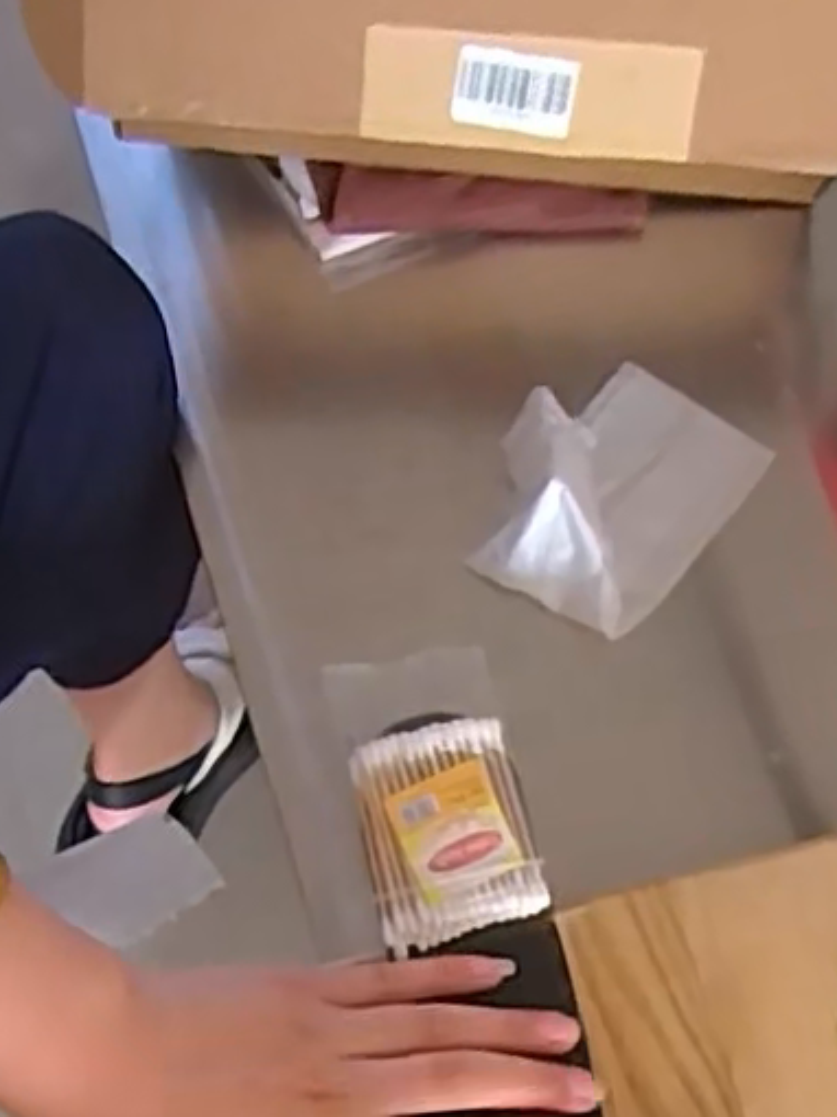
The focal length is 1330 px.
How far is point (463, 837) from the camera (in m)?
0.48
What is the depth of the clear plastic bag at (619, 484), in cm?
60.5
